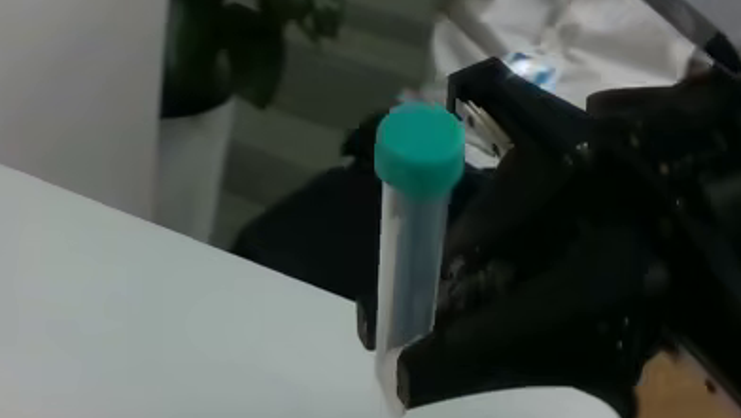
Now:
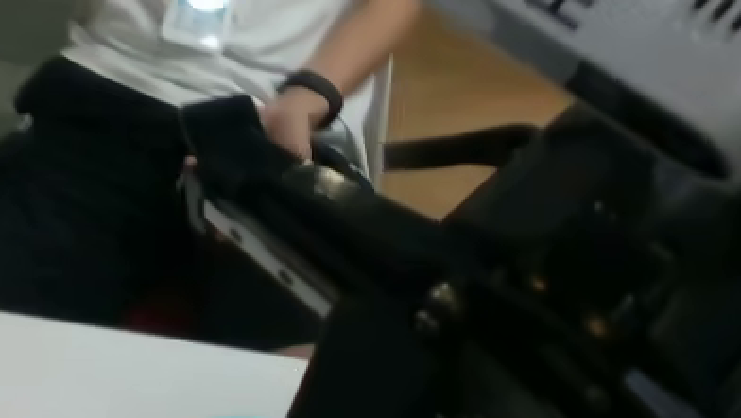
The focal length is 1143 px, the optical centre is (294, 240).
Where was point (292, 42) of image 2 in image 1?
hidden
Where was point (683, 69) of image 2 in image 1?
[727, 1]
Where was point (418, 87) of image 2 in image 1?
hidden
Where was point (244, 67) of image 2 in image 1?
hidden
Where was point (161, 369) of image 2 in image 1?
hidden
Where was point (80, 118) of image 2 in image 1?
hidden
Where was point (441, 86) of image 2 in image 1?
out of view
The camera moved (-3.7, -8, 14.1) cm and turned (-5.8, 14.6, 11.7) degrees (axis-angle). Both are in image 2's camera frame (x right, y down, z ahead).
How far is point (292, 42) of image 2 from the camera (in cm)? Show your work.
Same point in image 1: hidden, so can't triangulate
Estimated depth ≈ 102.4 cm
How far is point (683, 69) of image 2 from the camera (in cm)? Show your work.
Same point in image 1: (727, 1)
Lens distortion: small
With the camera's turn undone = (727, 1) rotated by (5.8, -14.6, -11.7) degrees = (360, -158)
Shift in x = 360 − 683 = -323 px
Pixels from centre = 360 − 294 = 66 px
Depth = (focal length × move right − pixels from centre × move ahead) / shift = (1143 × (-3.7) − 66 × 14.1) / (-323) = (-4229.1 − 930.6) / (-323) = -5159.7 / (-323) = 16.0 cm
